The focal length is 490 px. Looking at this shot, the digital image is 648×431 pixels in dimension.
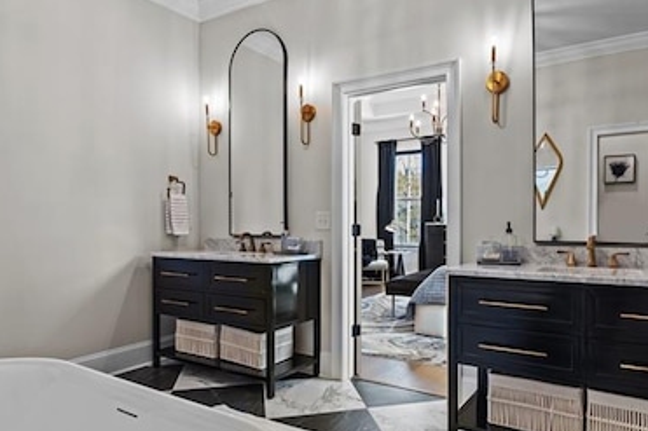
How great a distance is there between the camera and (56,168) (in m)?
3.43

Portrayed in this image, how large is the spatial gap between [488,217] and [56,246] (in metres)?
2.79

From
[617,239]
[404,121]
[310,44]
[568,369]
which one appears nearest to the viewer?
[568,369]

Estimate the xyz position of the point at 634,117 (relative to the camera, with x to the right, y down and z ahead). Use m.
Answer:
(1.58, -0.50, 2.33)

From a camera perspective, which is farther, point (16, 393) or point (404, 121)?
point (404, 121)

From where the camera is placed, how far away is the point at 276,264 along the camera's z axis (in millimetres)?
3168

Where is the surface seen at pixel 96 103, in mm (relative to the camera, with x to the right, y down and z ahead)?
(-1575, -782, 3653)

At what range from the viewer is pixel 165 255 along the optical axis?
3710 millimetres

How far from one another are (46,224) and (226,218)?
1254 mm

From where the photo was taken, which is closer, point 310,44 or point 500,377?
point 500,377

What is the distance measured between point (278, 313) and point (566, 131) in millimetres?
2050

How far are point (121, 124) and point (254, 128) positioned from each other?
95cm

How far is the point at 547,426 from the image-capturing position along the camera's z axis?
2118 millimetres

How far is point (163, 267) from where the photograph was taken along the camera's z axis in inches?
147

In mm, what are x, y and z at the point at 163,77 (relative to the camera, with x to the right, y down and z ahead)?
(-1257, -1098, 4092)

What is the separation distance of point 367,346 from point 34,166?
2.85 meters

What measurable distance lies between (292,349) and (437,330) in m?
1.65

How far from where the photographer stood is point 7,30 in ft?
10.5

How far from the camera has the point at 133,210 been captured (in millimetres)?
3885

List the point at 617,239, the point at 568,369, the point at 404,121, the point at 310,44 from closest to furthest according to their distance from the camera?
1. the point at 568,369
2. the point at 617,239
3. the point at 310,44
4. the point at 404,121

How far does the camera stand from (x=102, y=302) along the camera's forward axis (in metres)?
3.65

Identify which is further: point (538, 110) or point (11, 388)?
point (538, 110)

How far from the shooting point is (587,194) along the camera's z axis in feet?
8.09
